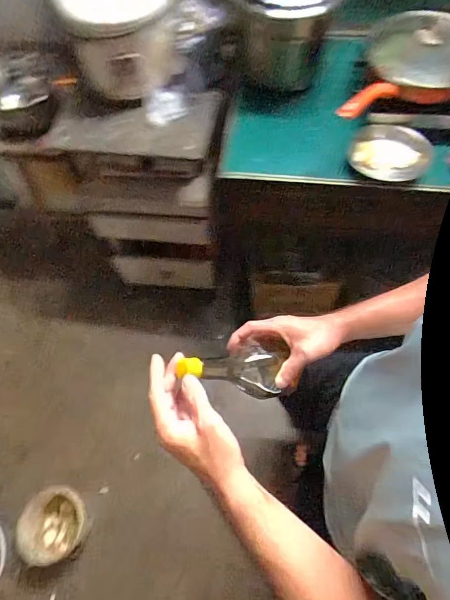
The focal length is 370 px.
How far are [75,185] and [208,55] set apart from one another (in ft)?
2.260

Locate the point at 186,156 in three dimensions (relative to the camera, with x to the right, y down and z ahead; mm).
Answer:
(-108, -406, 1046)

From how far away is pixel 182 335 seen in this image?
175.5 cm

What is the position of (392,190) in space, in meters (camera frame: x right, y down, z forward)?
(0.420, -0.274, 0.925)

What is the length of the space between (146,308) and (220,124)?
0.862 m

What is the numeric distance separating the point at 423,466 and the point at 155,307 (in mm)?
1509

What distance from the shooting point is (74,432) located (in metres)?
1.502

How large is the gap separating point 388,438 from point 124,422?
1452 mm

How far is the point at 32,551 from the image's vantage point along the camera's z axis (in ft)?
3.975

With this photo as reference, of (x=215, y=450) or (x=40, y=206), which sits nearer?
(x=215, y=450)

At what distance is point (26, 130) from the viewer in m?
1.272

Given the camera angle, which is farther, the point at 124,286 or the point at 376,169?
the point at 124,286

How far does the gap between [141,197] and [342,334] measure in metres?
0.963

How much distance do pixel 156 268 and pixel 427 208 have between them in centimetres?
102.1

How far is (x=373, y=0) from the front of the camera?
46.26 inches

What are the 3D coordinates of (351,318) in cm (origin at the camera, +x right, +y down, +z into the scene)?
(17.5, 2.5, 51.1)

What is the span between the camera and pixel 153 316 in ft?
5.645

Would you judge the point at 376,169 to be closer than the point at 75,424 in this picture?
Yes

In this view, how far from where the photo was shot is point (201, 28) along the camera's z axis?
3.309 ft

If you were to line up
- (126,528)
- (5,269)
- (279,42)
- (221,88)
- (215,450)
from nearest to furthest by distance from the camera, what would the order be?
(215,450)
(279,42)
(221,88)
(126,528)
(5,269)

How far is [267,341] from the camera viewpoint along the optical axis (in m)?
0.534

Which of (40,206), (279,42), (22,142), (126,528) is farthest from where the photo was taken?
(40,206)

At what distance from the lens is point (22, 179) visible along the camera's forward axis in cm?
142.2
